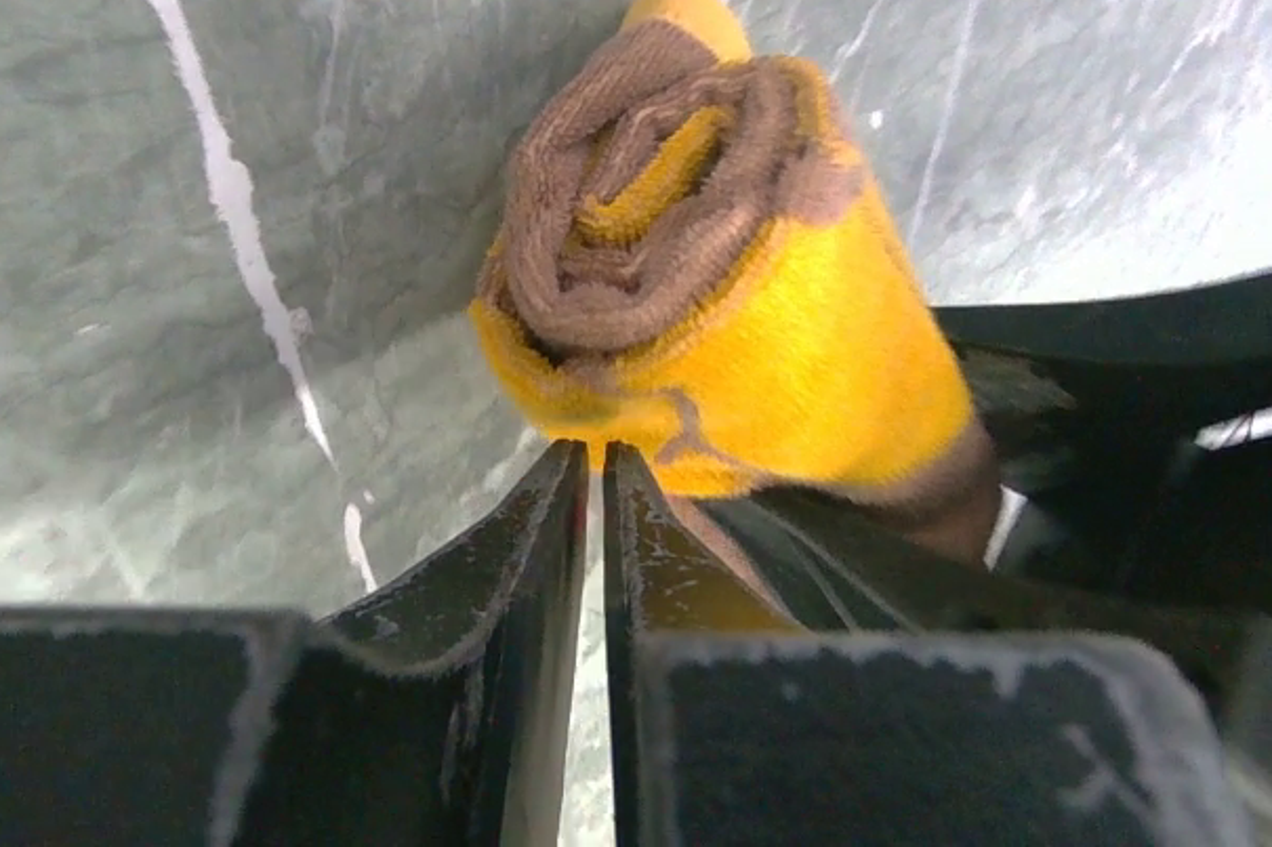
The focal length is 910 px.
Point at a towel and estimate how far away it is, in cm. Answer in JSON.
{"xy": [703, 322], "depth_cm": 12.8}
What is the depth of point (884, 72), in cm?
23.3
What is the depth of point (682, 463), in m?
0.153
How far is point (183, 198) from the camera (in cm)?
13.2
